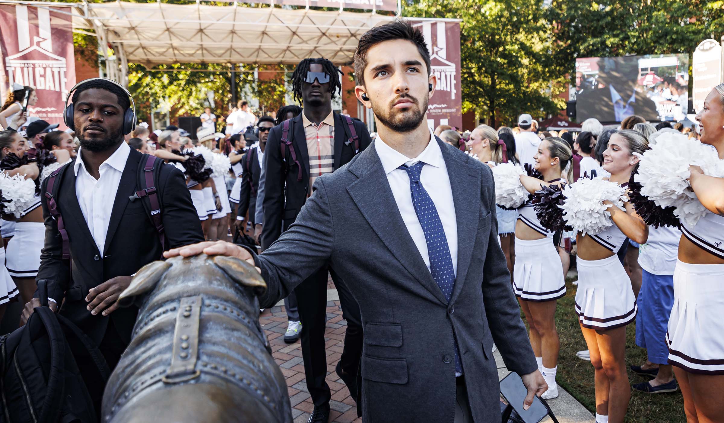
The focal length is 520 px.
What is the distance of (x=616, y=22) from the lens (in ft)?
93.0

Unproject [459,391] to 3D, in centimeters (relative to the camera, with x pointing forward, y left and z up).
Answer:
(207, -39, -71)

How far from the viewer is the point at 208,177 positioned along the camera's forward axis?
9086 millimetres

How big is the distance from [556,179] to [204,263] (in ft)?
14.4

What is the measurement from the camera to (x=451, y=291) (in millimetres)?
2035

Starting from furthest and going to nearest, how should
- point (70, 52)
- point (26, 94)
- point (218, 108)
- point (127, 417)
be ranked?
point (218, 108)
point (70, 52)
point (26, 94)
point (127, 417)

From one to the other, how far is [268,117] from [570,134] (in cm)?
1150

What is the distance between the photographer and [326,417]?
396cm

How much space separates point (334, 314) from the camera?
6730 millimetres

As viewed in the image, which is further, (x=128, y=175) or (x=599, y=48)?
(x=599, y=48)

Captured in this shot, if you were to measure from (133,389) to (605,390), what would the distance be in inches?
145

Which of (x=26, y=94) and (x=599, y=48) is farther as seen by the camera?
(x=599, y=48)

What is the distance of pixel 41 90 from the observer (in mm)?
11367

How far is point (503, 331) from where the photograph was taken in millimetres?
2340

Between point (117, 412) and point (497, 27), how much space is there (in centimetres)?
2878

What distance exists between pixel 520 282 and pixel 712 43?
31.4 ft

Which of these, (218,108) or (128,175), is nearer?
(128,175)

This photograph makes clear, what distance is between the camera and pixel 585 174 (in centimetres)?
468

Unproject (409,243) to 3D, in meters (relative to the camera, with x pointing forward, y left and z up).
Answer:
(1.99, -0.18, -0.12)

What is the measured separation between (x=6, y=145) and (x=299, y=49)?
38.4 feet

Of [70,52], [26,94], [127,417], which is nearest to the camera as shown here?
[127,417]

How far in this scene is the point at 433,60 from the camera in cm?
1338

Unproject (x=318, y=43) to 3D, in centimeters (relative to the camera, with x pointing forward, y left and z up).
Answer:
(1552, 130, 501)
